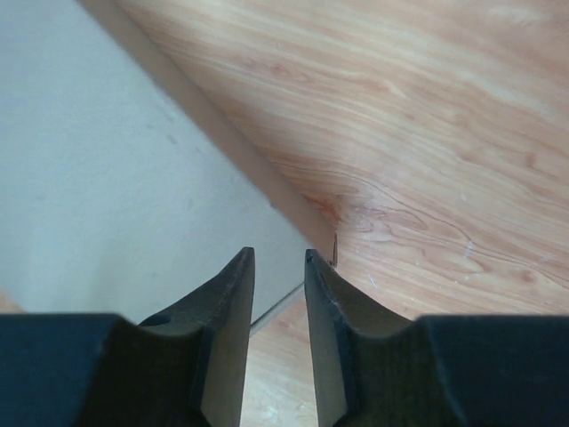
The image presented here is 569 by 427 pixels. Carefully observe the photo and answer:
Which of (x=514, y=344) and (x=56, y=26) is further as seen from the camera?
(x=56, y=26)

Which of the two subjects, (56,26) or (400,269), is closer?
(56,26)

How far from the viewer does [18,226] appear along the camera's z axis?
0.218 meters

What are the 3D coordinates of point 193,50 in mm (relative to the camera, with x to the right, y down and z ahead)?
(-61, -110, 235)

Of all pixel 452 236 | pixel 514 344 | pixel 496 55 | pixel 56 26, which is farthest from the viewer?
pixel 452 236

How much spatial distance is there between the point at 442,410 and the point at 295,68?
0.742 ft

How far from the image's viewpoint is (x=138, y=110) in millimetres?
188

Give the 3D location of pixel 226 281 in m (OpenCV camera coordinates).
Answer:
(-0.016, 0.021, 0.101)

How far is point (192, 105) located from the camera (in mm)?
202

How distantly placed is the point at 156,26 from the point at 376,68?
0.151 metres

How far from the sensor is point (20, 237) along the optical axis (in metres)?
0.221

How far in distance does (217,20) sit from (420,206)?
0.612 feet

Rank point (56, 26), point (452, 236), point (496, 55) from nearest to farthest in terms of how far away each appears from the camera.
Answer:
point (56, 26), point (496, 55), point (452, 236)

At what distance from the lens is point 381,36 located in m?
0.216

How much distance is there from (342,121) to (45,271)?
0.221m

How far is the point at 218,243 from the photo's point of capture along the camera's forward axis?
20.2 cm

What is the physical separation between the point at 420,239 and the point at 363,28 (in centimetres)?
14.7

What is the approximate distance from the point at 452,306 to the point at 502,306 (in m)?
0.035

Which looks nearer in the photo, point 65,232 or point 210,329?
point 210,329

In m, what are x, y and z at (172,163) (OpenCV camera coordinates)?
(-0.061, -0.027, 0.193)

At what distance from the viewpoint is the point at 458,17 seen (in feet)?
0.680

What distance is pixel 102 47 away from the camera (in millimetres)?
181

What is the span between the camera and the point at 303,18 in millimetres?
220
